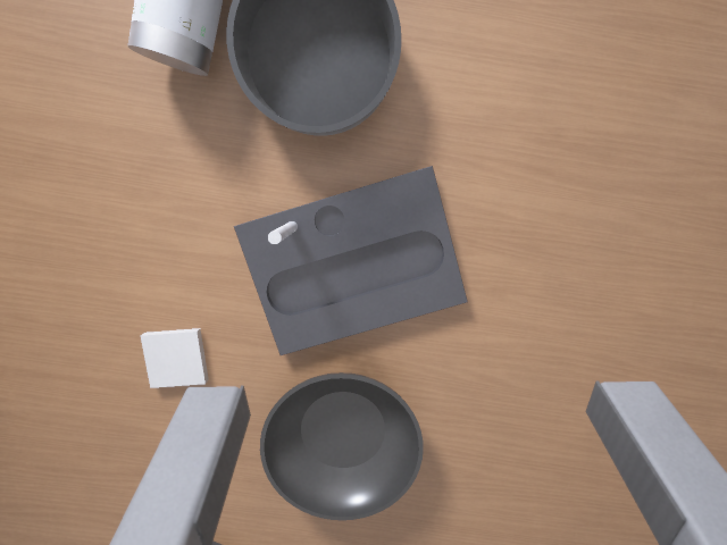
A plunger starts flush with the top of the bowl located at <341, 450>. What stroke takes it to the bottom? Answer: roughly 2.8 cm
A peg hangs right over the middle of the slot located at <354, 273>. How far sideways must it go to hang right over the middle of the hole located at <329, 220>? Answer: roughly 4.6 cm
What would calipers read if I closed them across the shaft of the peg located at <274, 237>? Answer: roughly 0.8 cm
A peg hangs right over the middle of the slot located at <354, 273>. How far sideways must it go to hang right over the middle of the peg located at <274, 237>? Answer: roughly 6.1 cm
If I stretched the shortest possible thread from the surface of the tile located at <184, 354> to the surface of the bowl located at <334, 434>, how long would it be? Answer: roughly 6.3 cm
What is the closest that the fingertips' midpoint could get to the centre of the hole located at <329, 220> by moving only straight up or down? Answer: roughly 4.5 cm
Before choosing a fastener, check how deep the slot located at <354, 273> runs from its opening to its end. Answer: roughly 0.7 cm
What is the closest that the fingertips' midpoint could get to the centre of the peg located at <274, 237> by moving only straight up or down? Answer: roughly 7.0 cm
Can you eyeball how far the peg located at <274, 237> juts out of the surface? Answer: roughly 7.0 cm
